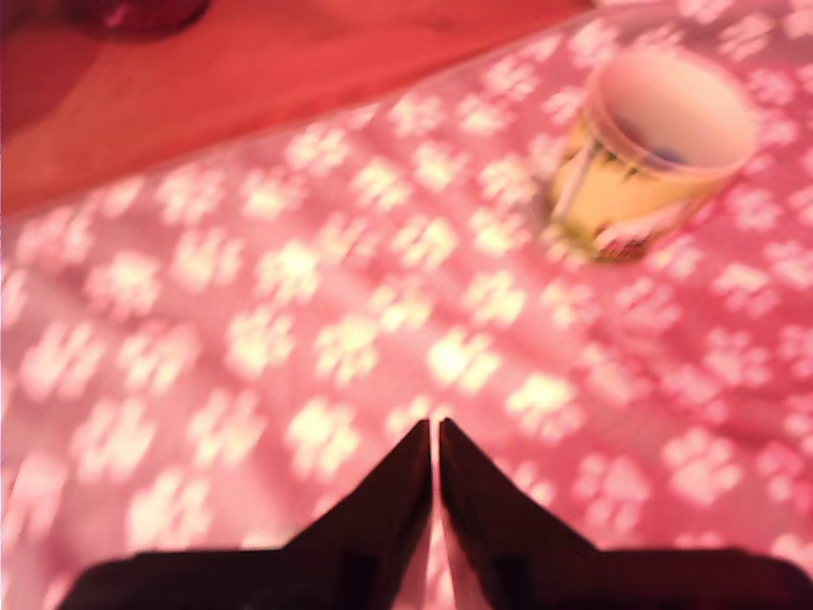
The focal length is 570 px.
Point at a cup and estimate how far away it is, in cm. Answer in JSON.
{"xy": [623, 205], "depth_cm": 27.8}
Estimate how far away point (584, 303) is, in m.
0.304
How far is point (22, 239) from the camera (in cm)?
28.7
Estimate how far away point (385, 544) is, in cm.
7.7
